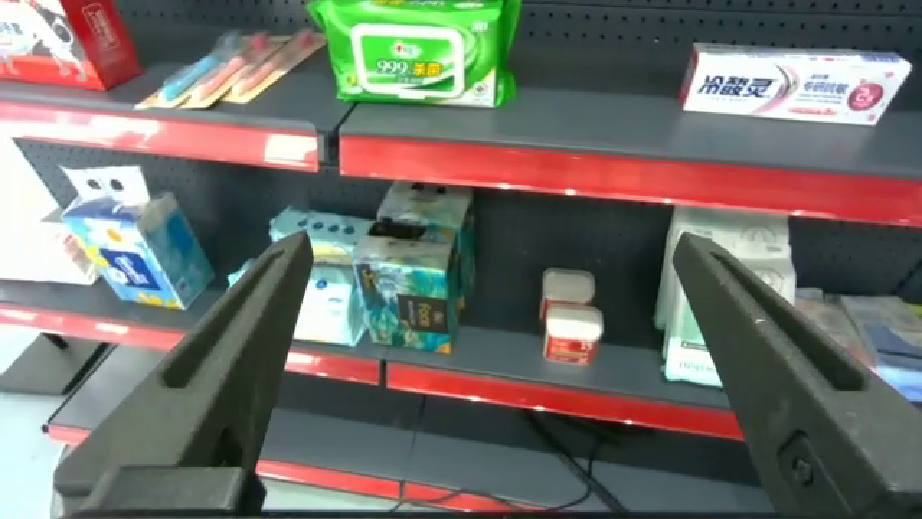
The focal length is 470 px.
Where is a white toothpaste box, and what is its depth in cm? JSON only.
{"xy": [827, 85], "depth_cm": 45.2}
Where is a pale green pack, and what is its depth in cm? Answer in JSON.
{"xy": [418, 49], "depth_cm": 47.6}
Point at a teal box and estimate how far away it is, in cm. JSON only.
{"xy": [405, 265], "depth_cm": 65.8}
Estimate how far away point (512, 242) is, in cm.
89.4
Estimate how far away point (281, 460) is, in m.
1.11
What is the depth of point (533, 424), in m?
1.11
